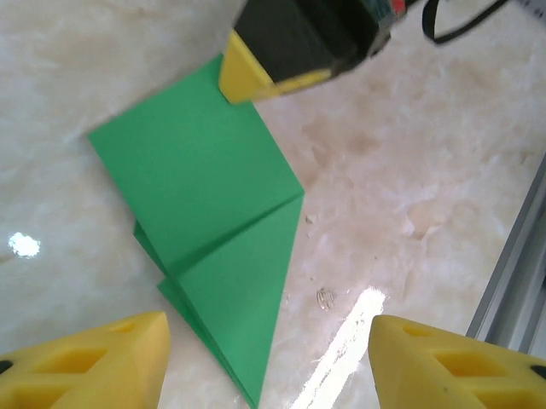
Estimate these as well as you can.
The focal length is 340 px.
The left/right displacement of the green sheet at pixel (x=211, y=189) relative to the tool tip is 3 centimeters to the left.
Along the gripper's pointing direction, the green sheet lies ahead of the fingertips by 11 centimeters.
